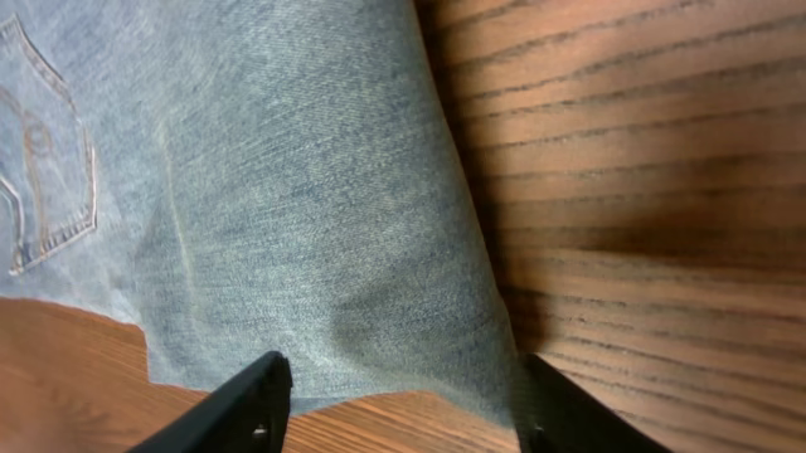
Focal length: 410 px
Query: Give the lateral move that would center the gripper on the stitched pocket at (x=45, y=146). Answer in inches.
Result: left by 8.6 inches
Query: What's the approach distance from the fingertips to the stitched pocket at (x=45, y=146) (inches)?
Result: 6.8 inches
Query: Please say whether the light blue jeans at (x=236, y=209) lies to the right of the robot's hand.
Result: no
